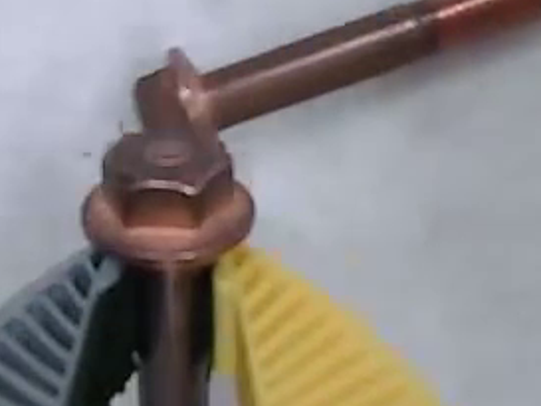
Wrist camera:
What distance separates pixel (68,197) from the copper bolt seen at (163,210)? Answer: Somewhere around 59 mm.
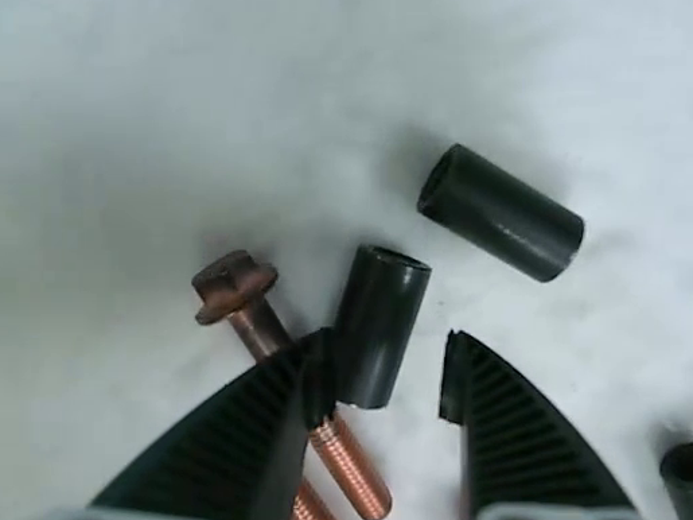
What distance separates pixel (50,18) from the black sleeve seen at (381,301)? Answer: Somewhere around 92 mm.
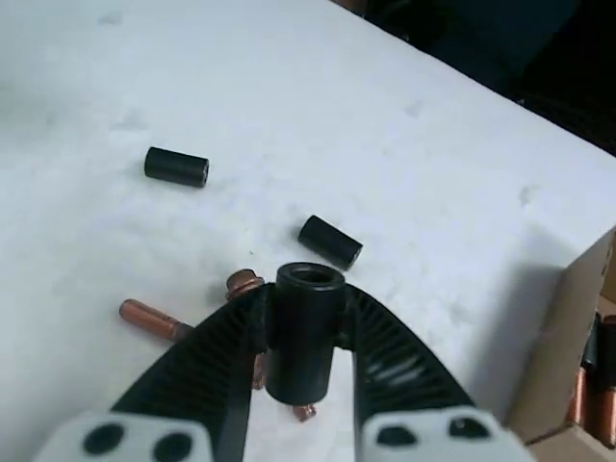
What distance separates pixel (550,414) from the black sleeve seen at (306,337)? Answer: Somewhere around 120 mm.
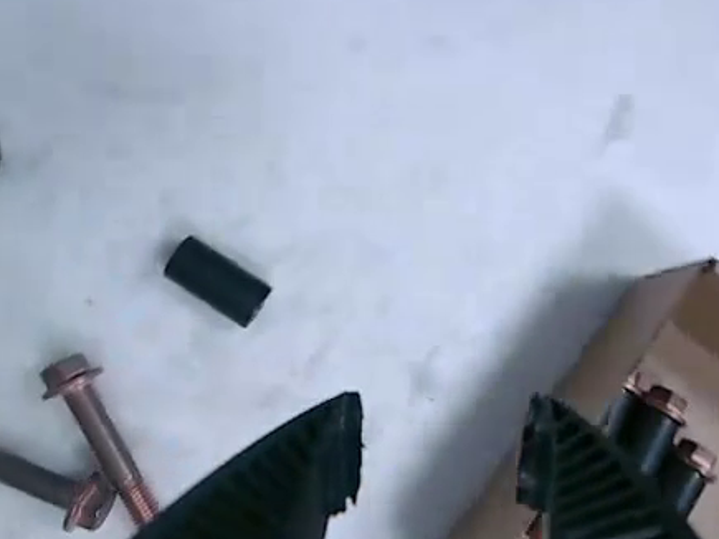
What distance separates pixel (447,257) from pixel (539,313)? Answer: Somewhere around 41 mm.
